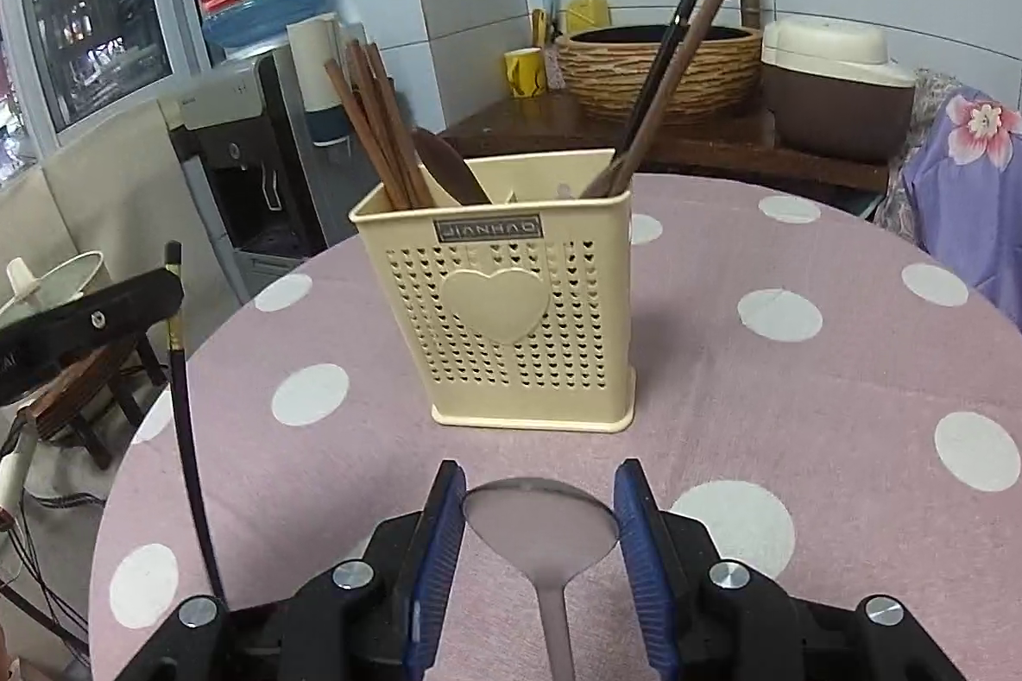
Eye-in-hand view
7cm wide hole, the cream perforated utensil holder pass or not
No
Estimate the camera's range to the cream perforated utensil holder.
27.4cm
